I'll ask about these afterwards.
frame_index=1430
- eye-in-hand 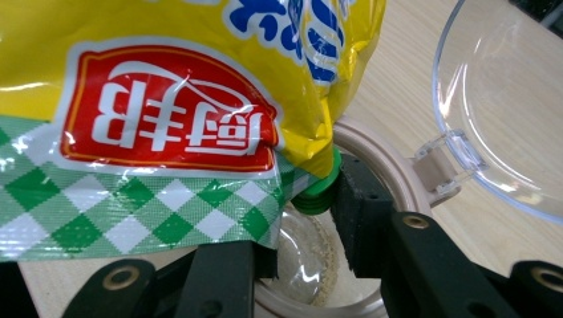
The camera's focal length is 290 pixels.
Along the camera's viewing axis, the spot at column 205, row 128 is 0.070 m out.
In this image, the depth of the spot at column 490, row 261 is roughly 0.201 m.
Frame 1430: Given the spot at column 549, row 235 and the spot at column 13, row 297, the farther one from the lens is the spot at column 549, row 235.
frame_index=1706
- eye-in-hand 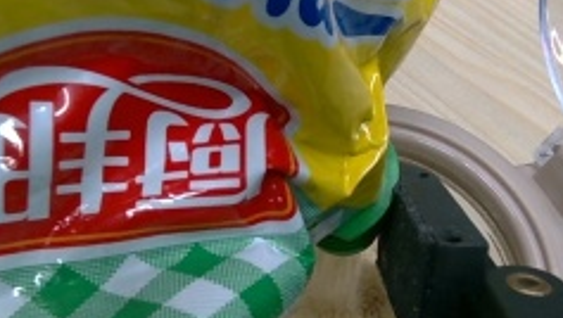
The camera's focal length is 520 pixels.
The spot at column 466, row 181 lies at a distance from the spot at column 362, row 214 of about 0.042 m.
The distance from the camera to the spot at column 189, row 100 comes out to 0.067 m.
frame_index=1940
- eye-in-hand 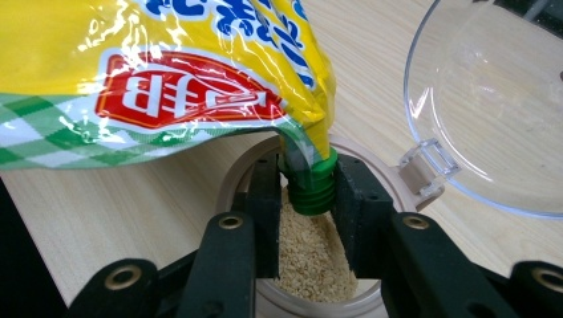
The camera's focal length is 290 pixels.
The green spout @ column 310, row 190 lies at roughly 0.090 m from the camera.
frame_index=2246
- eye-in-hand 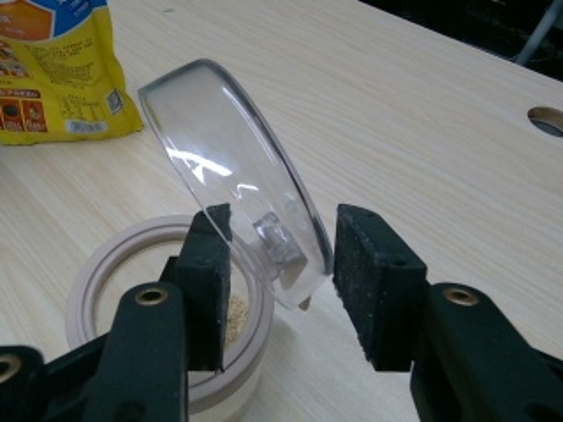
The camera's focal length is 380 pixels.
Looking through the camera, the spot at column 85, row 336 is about 0.125 m away.
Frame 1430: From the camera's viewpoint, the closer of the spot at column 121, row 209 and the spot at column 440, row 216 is the spot at column 121, row 209.
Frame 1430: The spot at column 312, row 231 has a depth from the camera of 0.187 m.
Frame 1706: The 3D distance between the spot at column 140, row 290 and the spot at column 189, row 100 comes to 0.025 m.
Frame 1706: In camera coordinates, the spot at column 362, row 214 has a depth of 0.085 m.
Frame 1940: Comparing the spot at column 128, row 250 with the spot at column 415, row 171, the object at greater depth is the spot at column 128, row 250.
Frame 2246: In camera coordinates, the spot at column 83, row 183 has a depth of 0.293 m.
